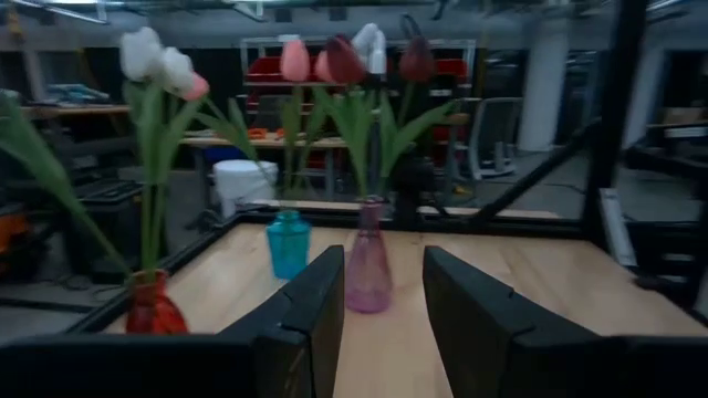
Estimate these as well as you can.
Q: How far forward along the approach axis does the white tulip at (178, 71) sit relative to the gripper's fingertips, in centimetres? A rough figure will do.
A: Close to 29 centimetres.
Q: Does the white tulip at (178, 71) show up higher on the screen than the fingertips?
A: Yes.
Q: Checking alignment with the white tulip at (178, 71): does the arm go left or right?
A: Left, no doubt.
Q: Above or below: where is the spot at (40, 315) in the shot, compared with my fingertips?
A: In the shot, the spot at (40, 315) is below the fingertips.
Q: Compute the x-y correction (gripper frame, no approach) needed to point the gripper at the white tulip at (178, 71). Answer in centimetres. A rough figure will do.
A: Shift 19 centimetres to the left and 6 centimetres up.
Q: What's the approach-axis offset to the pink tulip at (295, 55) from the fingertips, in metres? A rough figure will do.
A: 0.35 metres along the approach axis.
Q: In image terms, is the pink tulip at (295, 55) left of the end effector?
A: yes
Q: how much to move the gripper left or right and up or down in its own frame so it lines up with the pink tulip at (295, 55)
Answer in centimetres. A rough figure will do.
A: To line the gripper up with the pink tulip at (295, 55) in its own frame, it should move 8 centimetres to the left and 7 centimetres up.
